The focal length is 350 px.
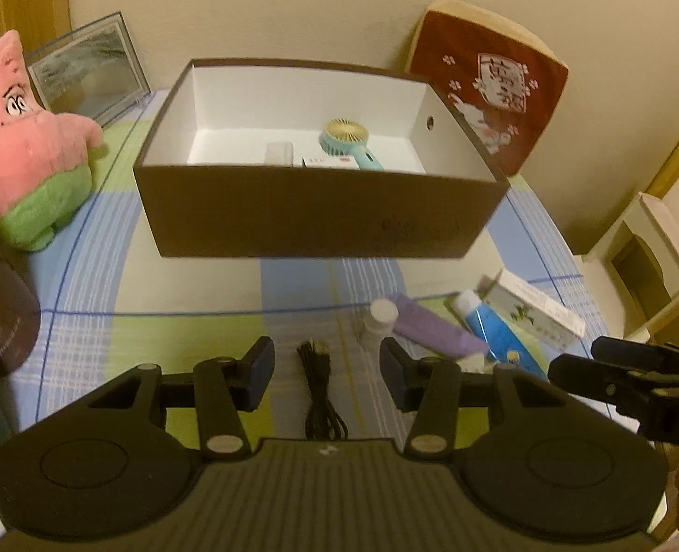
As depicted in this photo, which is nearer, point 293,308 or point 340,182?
point 340,182

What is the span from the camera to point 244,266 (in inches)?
13.41

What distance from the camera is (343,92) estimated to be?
1.453ft

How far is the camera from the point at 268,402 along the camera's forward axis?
0.270 meters

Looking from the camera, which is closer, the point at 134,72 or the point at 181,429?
the point at 181,429

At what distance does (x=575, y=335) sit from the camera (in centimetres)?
31.8

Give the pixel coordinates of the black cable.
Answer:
(320, 391)

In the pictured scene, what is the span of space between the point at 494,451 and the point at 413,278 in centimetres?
31.9

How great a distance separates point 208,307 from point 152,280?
69mm

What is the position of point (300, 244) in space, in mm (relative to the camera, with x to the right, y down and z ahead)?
(-38, -30, 338)

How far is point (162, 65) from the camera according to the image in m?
0.483

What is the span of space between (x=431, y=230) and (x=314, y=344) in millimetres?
162

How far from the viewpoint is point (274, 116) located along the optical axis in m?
0.461

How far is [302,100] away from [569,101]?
73.7 centimetres

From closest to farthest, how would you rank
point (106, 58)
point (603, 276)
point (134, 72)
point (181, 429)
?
point (181, 429) → point (106, 58) → point (134, 72) → point (603, 276)

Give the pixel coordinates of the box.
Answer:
(317, 215)

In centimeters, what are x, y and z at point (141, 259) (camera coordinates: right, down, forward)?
(-20.5, -1.5, 32.1)

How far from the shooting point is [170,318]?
11.57 inches

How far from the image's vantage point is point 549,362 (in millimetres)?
334
